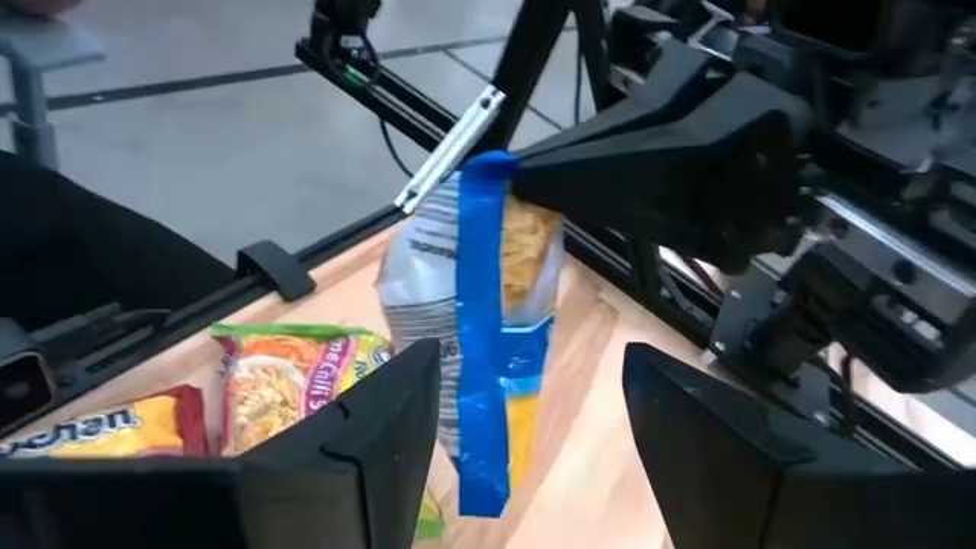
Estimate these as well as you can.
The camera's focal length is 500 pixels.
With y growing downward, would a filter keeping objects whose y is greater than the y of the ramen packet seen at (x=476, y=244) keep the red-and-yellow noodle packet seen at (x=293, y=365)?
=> yes
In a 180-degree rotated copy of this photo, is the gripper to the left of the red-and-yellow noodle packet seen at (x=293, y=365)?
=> yes
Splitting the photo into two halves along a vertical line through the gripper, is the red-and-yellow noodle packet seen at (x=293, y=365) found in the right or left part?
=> left
